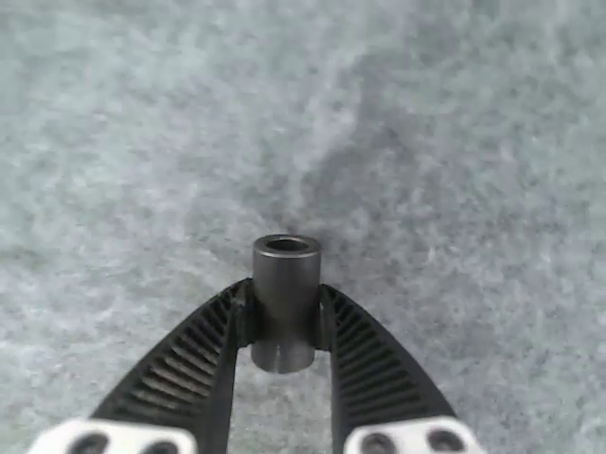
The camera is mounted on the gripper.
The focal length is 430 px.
Q: Say the depth of the dark sleeve near (285, 321).
A: The dark sleeve near (285, 321) sits 115 mm from the camera.
Q: Compute the depth of the spot at (172, 146) in camera coordinates.
A: The estimated depth of the spot at (172, 146) from the camera is 130 mm.
Q: depth from camera for the spot at (485, 210)
A: Measured from the camera, the spot at (485, 210) is 133 mm away.
Q: I'm wondering how far the dark sleeve near (285, 321) is from the spot at (172, 146).
A: From the spot at (172, 146) to the dark sleeve near (285, 321) it is 63 mm.
Q: What's the z-distance of the spot at (512, 17) from the camera?
A: From the lens, the spot at (512, 17) is about 123 mm away.
Q: Could you estimate how far the spot at (458, 253) is from the camera?
A: The spot at (458, 253) is at a depth of 135 mm.
Q: What distance is the spot at (210, 89) from the camera at?
A: The distance between the lens and the spot at (210, 89) is 127 mm.
Q: The spot at (346, 272) is how far from the camera?
A: By my estimate, the spot at (346, 272) is 137 mm from the camera.
